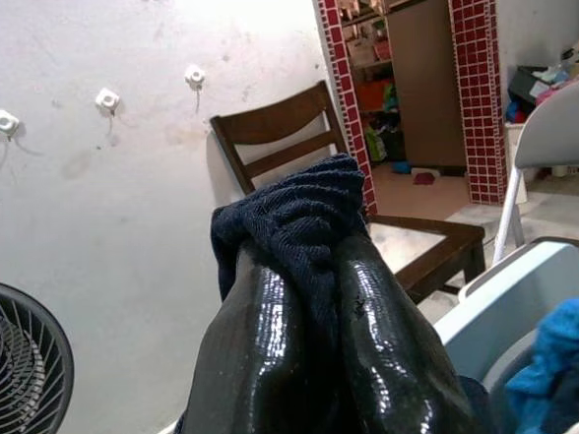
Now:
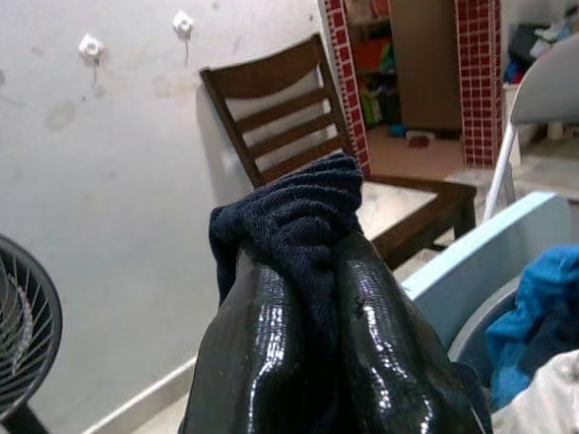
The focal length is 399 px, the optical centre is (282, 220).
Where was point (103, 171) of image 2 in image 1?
[116, 217]
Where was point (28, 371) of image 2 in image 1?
[36, 429]
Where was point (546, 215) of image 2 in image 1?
[558, 265]
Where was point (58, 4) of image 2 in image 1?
[78, 61]
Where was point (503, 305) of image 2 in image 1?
[521, 359]
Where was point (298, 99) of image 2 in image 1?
[306, 143]
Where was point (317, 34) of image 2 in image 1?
[323, 82]
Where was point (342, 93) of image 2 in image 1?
[347, 136]
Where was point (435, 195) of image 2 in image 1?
[443, 237]
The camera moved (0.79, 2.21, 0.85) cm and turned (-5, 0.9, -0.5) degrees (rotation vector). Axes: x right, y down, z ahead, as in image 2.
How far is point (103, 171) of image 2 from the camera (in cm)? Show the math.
Same point in image 1: (116, 217)
Lens distortion: small
Without the rotation = (116, 217) rotated by (5, -0.9, 0.5) degrees = (108, 180)
Parallax in y = 180 - 171 = 9 px, too small to triangulate
Depth by eye ≈ 96.7 cm
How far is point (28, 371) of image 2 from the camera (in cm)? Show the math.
Same point in image 1: (36, 429)
Lens distortion: small
Without the rotation = (36, 429) rotated by (5, -0.9, 0.5) degrees = (36, 386)
Parallax in y = 386 - 371 = 15 px
Pixels from centre = 386 - 220 = 166 px
Depth = (focal length × move down - pixels from centre × move ahead) / parallax = (399 × 2.21 - 166 × 0.85) / 15 = (881.79 - 141.1) / 15 = 740.69 / 15 = 49.4 cm
